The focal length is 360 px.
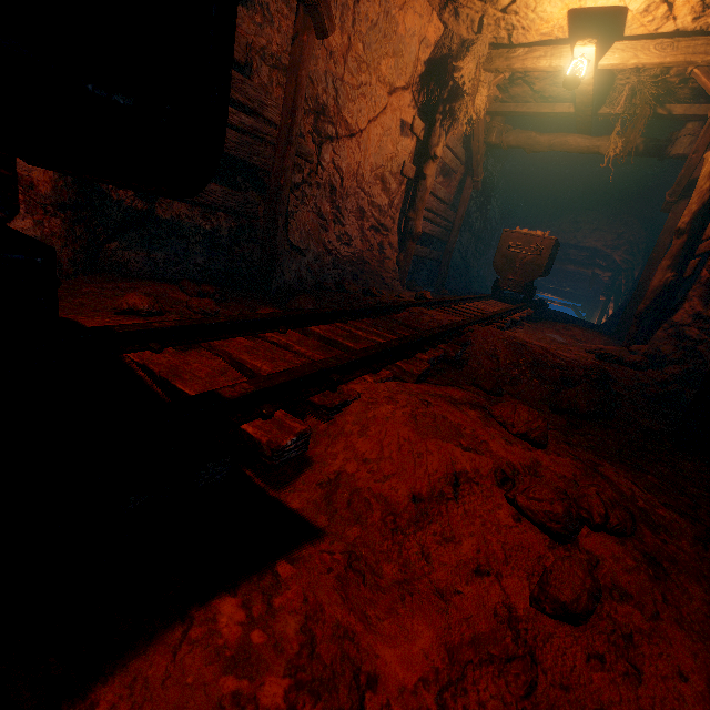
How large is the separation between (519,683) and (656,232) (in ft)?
48.3

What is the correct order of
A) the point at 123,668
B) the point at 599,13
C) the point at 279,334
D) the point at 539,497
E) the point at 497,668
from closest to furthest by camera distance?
the point at 123,668, the point at 497,668, the point at 539,497, the point at 279,334, the point at 599,13

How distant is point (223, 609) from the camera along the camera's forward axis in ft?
2.35

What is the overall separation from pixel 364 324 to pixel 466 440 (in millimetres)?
1638

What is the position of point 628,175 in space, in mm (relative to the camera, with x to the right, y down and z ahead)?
(8437, -5528, 10953)

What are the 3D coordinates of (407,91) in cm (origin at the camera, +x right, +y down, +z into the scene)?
(92, -459, 619)

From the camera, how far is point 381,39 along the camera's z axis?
17.1 feet

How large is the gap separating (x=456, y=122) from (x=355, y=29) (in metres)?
3.21

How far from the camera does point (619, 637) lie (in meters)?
0.93

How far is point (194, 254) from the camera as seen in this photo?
4125 millimetres

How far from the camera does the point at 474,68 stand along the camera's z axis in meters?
5.98

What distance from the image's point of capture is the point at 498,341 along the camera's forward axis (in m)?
3.53

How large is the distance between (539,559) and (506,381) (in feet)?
6.75

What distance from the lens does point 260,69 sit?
12.3 ft

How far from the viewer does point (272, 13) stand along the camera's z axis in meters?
3.74

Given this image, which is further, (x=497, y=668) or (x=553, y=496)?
(x=553, y=496)

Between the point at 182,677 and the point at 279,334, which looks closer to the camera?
the point at 182,677

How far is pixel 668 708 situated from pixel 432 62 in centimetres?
790

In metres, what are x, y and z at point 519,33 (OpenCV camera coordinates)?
(2.66, -5.19, 5.73)

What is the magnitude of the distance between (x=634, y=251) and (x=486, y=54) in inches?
423

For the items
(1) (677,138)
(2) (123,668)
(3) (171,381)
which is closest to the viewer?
(2) (123,668)

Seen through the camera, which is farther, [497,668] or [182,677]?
[497,668]

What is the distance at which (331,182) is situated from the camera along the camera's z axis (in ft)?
17.6
